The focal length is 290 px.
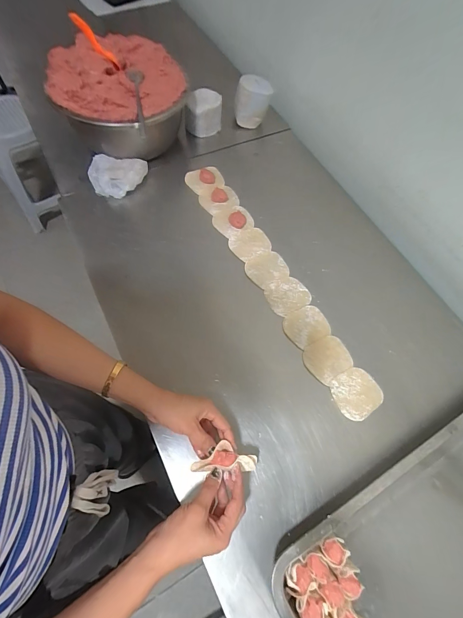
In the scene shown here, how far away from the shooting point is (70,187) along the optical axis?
26.28 inches

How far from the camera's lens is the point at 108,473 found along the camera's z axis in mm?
399

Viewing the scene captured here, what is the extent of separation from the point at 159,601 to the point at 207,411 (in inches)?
40.37

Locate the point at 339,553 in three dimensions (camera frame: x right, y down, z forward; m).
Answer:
(0.139, 0.316, 0.381)

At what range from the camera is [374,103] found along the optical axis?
99.2cm

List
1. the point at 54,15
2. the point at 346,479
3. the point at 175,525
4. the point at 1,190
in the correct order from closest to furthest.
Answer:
1. the point at 175,525
2. the point at 346,479
3. the point at 54,15
4. the point at 1,190

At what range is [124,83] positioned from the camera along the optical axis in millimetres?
596

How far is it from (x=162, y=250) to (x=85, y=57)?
40.3 cm

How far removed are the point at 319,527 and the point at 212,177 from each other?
68.1cm

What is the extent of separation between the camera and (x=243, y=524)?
1.372 ft

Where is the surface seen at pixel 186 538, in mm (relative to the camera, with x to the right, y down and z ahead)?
(-48, 247, 319)

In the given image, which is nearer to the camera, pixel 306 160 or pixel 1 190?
pixel 306 160

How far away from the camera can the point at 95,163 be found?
656 millimetres

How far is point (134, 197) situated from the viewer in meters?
0.66

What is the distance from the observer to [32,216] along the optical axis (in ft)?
4.87

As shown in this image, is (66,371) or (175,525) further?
(66,371)

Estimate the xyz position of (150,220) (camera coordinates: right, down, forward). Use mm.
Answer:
(-175, -191, 636)

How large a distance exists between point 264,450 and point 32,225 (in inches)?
64.74

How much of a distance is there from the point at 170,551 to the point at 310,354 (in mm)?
345

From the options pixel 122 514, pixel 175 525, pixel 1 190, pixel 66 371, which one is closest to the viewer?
pixel 175 525

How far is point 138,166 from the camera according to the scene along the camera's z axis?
26.02 inches

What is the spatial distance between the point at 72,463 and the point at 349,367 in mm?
442

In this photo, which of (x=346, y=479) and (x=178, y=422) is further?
(x=346, y=479)
